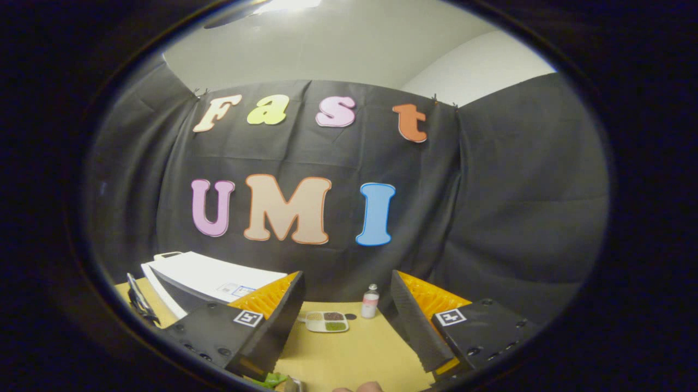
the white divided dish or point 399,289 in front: point 399,289
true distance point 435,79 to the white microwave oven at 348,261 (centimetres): Not in frame
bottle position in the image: 370,301
